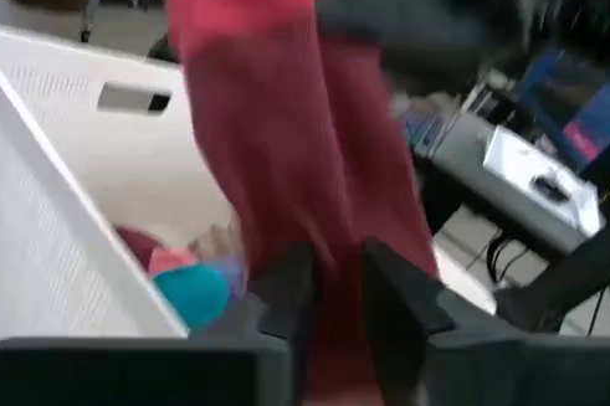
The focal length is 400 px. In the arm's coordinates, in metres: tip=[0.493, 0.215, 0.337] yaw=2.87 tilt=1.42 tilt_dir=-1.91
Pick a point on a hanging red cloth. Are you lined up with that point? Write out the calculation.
Hanging red cloth: pixel (338, 272)
Spot straight below the gripper: (331, 257)
Error right in the image ≈ -0.001 m
Error up in the image ≈ -0.011 m
Image right, in the arm's axes = (cos(yaw), sin(yaw)) = (cos(2.87), sin(2.87)) = (-0.963, 0.268)
Image up, in the arm's axes = (-sin(yaw), cos(yaw)) = (-0.268, -0.963)
Move = error right * image right + error up * image up = -0.001 * (-0.963, 0.268) + (-0.011) * (-0.268, -0.963) = (0.004, 0.010) m
New position = tip + move = (0.493, 0.215) + (0.004, 0.010) = (0.497, 0.225) m
Distance to move = sqrt(0.004^2 + 0.010^2) = 0.011 m
Lined up (within 0.02 m)? 0.011 < 0.02, so yes
